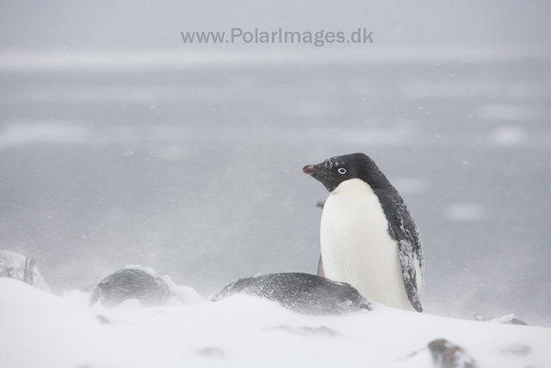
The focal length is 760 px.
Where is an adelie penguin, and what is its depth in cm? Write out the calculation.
Pixel: (368, 233)
Opposite edges: (333, 157), (404, 308)
Apparent size = √((404 - 333)² + (308 - 157)²) = 167 px
Real size ≈ 55.1 cm
Depth = focal length · real size / apparent size = 760 · 55.1 / 167 = 250.8 cm
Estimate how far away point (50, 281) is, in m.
3.220
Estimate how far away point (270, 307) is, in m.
1.835
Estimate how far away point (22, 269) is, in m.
3.240
